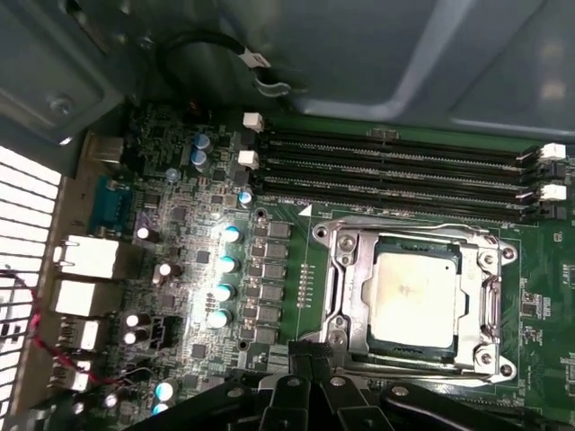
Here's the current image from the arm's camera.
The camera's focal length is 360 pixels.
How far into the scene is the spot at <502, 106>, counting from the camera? 0.166 m.
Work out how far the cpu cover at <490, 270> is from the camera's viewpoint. 0.171 m.
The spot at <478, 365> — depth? 0.164 m.
